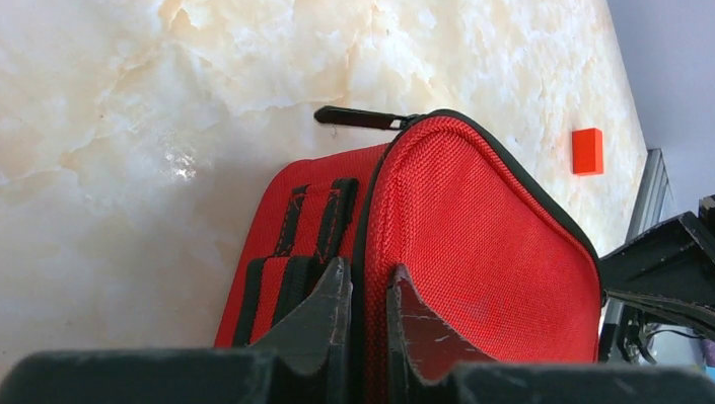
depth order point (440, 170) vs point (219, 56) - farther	point (219, 56)
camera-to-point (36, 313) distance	15.2 cm
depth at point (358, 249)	13.6 cm
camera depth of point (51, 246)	15.6 cm
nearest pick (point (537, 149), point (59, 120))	point (59, 120)
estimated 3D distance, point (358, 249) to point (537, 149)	35.6 cm
